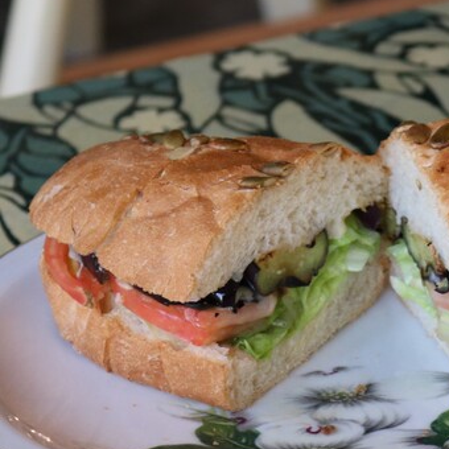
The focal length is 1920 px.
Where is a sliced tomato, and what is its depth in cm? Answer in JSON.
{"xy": [194, 317], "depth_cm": 58.9}
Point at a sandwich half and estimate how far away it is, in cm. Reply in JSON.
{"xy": [210, 258], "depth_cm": 58.1}
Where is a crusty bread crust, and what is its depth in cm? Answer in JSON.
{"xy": [200, 206], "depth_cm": 58.7}
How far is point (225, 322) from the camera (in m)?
0.59
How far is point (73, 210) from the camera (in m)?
0.60
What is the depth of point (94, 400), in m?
0.58
